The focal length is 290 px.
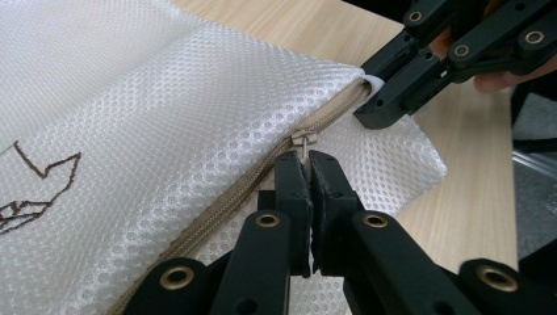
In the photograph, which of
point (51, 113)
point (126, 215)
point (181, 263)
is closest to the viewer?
point (181, 263)

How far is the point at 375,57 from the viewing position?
0.137m

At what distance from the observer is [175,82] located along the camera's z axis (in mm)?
157

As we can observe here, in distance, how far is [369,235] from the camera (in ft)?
0.212

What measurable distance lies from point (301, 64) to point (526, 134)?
1395 millimetres

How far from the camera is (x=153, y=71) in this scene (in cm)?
16.6

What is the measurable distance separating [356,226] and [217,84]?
0.106 meters

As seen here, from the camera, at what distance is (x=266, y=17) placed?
25.1 cm

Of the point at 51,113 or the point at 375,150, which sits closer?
the point at 375,150

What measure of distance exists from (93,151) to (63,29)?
0.139 metres

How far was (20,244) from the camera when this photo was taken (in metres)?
0.120

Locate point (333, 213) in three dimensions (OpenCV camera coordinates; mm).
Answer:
(14, 15, 75)

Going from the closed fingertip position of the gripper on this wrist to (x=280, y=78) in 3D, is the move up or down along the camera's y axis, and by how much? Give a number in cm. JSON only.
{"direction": "up", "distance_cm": 4.3}

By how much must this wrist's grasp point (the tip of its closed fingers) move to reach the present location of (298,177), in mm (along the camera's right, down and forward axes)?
(-4, -1, -28)

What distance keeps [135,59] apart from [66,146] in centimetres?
8.0

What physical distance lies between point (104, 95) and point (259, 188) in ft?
0.391

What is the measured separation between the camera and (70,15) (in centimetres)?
21.5

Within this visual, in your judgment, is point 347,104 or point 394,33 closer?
point 347,104

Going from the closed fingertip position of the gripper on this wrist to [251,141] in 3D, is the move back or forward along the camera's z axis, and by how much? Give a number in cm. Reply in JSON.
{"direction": "back", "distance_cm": 1.8}

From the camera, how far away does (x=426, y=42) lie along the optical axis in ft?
0.458

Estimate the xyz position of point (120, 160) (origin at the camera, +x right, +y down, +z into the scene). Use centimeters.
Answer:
(-6.5, 0.1, 11.6)

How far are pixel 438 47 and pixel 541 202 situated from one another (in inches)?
47.27

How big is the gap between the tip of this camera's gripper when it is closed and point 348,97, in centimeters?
3.5

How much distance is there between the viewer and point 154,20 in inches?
8.48

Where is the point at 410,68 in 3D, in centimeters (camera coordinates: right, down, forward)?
(5.9, -4.0, 12.7)

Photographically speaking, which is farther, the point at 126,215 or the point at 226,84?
the point at 226,84

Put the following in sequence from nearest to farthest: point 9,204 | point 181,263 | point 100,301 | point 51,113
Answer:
1. point 181,263
2. point 100,301
3. point 9,204
4. point 51,113
